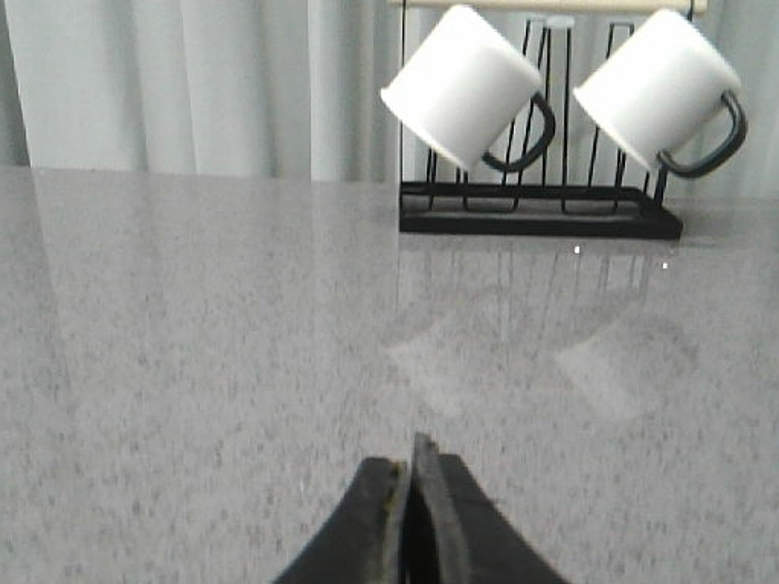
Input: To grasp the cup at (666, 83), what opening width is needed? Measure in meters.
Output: Probably around 0.111 m.
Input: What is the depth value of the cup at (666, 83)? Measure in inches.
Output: That's 20.5 in.
